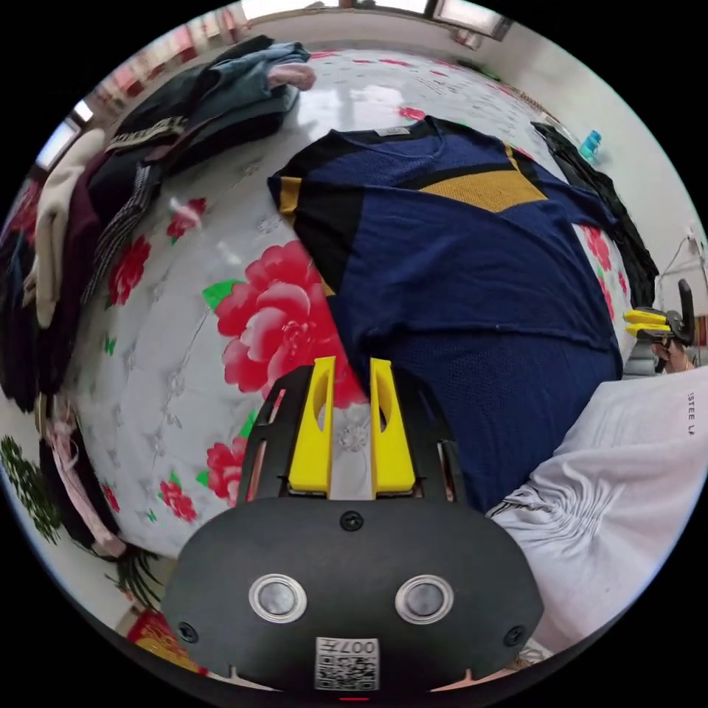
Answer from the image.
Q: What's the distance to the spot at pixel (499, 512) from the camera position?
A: Its depth is about 18.4 cm.
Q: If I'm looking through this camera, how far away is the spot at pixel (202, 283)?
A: 18.7 cm or so.
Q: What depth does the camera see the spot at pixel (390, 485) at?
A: The depth is 6.1 cm.
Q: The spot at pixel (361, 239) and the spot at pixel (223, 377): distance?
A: About 19.5 cm apart.
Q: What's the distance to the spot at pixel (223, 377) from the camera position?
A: Roughly 18.6 cm.
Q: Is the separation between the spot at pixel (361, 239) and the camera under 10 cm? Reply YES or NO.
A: NO
